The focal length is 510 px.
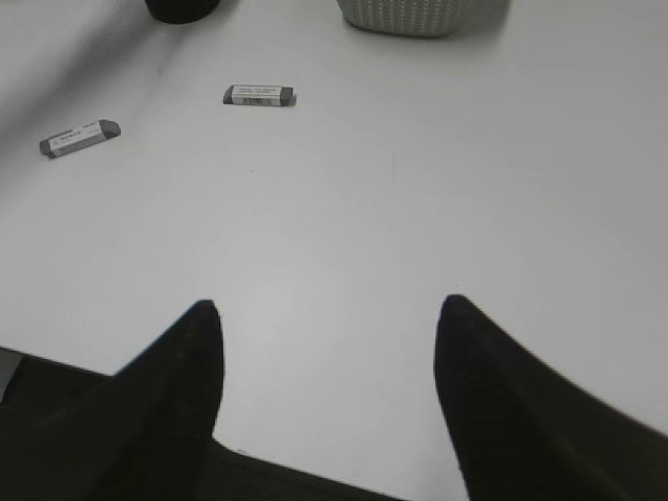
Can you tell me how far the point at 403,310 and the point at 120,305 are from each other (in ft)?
0.66

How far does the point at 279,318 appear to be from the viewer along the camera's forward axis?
35.6 cm

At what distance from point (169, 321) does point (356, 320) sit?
131 millimetres

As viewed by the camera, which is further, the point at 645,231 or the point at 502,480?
the point at 645,231

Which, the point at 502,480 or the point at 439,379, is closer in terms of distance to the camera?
the point at 502,480

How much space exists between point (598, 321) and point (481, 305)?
75mm

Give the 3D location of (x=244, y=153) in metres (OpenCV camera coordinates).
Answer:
(-0.077, -0.066, 0.434)

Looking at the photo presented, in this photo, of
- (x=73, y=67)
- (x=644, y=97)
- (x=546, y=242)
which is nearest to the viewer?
(x=546, y=242)

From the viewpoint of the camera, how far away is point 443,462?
1.001ft

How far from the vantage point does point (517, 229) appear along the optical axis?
1.250 ft

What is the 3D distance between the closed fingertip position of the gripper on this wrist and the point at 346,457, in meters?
0.22

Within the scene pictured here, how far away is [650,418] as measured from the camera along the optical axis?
0.31 meters

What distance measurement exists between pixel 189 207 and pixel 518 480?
36.7 centimetres

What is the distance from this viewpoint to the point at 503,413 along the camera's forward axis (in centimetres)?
8.2

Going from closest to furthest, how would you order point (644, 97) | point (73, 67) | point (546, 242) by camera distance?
point (546, 242) → point (644, 97) → point (73, 67)

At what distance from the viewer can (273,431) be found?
31.9 cm

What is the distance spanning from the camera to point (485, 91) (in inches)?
17.85

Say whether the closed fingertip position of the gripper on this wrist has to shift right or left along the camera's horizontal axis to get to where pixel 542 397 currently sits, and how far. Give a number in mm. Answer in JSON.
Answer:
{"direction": "right", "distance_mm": 32}

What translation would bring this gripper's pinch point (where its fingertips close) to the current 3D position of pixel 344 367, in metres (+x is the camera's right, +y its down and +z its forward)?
(0.007, 0.064, 0.215)

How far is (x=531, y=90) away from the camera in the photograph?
0.45 metres

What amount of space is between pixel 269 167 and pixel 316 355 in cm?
16.5

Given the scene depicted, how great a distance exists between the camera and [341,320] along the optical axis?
0.35 metres

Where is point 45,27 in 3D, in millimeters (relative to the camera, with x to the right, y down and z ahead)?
(-301, -211, 535)

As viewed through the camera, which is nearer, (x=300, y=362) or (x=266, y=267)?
(x=300, y=362)

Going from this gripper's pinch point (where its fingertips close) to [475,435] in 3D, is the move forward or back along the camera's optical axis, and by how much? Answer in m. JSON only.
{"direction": "back", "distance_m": 0.025}

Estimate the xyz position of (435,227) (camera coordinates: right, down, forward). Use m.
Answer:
(0.075, -0.003, 0.386)

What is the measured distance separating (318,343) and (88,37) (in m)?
0.40
